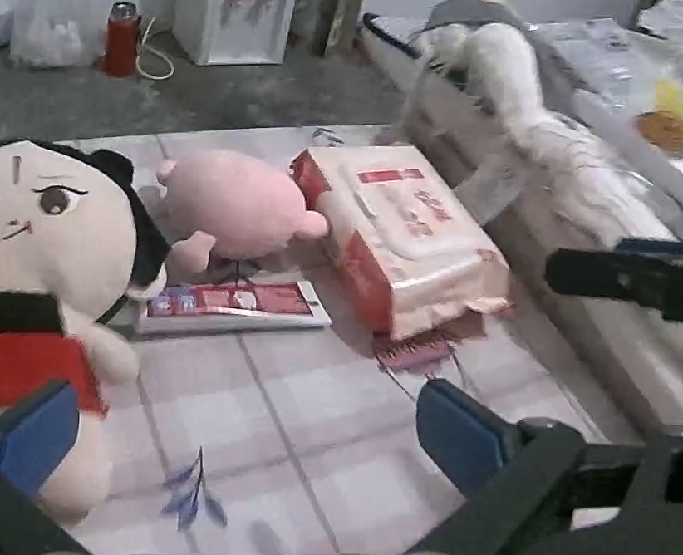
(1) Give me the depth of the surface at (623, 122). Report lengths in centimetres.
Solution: ~55.1 centimetres.
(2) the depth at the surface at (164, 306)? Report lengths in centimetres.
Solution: ~38.3 centimetres.
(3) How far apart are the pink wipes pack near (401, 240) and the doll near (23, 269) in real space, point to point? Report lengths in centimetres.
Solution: ~26.6 centimetres.
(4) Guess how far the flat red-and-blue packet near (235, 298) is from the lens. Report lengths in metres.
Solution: ~0.413 metres.
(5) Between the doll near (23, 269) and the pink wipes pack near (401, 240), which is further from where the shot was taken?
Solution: The pink wipes pack.
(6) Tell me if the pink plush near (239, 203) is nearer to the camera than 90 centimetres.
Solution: Yes.
